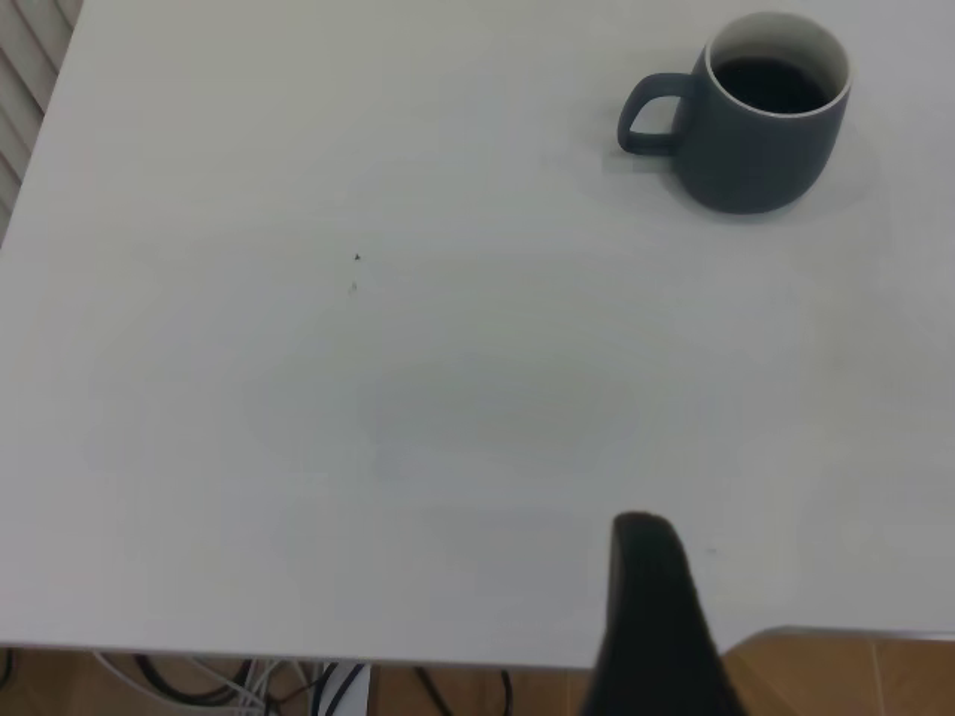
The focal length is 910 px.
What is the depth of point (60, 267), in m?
0.558
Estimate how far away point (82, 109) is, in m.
0.616
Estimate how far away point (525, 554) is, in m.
0.471
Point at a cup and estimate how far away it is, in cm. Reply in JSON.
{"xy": [764, 96], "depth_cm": 55.9}
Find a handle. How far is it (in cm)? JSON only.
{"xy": [658, 85], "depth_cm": 52.1}
